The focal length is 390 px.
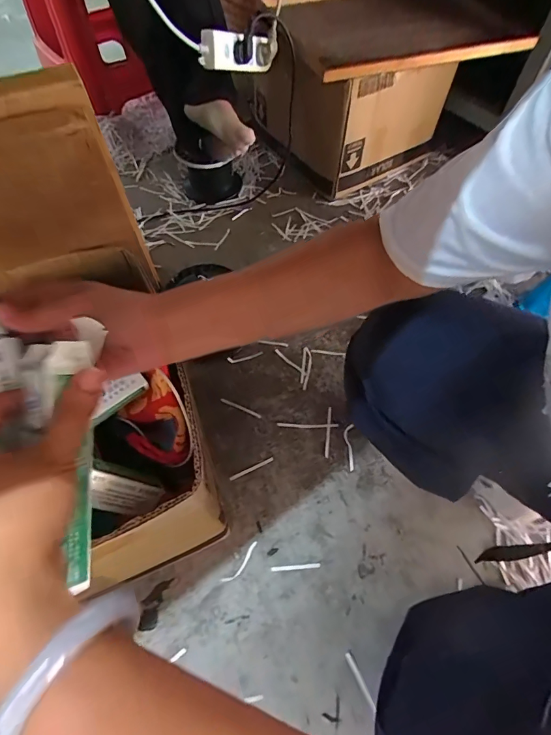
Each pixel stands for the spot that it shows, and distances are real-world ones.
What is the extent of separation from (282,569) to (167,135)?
4.057ft

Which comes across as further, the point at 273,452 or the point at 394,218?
the point at 273,452

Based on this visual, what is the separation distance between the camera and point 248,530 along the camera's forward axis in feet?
1.995

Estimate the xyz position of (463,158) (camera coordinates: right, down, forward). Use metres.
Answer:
(0.132, -0.147, 0.270)

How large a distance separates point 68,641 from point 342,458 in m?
0.558

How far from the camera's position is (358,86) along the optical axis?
80.1 cm

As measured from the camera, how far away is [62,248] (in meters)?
0.484

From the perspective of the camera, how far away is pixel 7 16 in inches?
67.56

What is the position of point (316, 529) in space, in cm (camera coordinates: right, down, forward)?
(6.4, 25.1, 60.7)

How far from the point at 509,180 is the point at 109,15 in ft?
5.768

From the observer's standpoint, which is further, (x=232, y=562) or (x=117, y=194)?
(x=232, y=562)

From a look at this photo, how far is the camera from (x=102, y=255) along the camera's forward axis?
52.2 centimetres

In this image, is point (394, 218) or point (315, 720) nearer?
point (394, 218)

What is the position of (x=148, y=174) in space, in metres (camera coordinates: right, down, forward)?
(-0.351, -0.537, 1.069)

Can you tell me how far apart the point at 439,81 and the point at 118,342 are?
41.61 inches

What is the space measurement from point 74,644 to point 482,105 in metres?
1.369

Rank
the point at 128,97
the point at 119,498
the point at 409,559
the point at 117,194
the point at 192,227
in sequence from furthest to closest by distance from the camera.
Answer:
the point at 128,97 > the point at 192,227 > the point at 409,559 > the point at 117,194 > the point at 119,498

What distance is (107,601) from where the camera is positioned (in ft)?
0.529

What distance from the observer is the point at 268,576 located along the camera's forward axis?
0.572 metres

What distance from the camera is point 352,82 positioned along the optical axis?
78.7 centimetres

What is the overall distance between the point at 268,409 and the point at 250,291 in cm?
42.5

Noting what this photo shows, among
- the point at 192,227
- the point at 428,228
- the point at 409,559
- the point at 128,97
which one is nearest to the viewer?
the point at 428,228

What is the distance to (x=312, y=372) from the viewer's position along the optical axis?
0.741m
